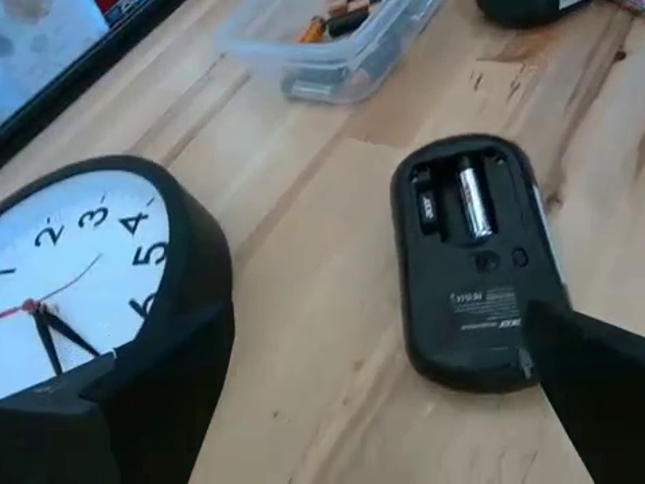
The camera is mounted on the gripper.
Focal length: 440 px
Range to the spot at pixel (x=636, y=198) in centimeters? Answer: 19.1 cm.
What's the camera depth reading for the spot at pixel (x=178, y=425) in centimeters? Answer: 7.8 cm.
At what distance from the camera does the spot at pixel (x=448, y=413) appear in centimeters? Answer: 16.8 cm.
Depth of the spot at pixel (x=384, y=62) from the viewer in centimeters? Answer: 28.6 cm.
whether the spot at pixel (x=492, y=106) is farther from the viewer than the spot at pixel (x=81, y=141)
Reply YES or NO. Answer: NO.
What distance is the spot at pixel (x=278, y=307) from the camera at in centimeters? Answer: 22.0 cm.
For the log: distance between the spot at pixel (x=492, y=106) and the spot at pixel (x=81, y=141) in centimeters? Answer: 32.6 cm.
